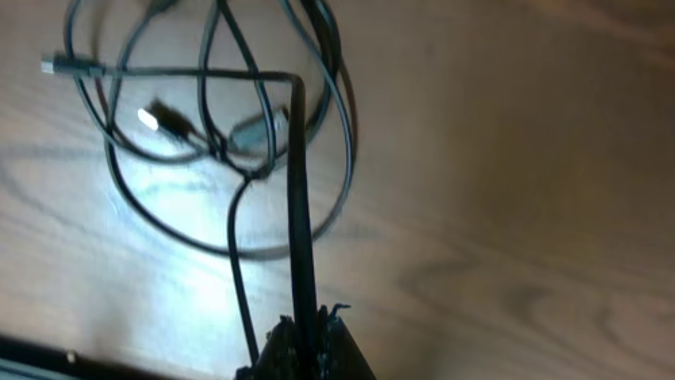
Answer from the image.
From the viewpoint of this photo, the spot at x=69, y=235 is 0.33 m away.
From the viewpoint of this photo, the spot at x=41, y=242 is 0.33 m away.
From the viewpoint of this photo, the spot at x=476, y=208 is 0.34 m away.
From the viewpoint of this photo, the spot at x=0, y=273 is 0.33 m away.
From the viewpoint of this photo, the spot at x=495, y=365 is 0.41 m away.
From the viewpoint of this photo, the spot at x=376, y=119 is 0.31 m away.
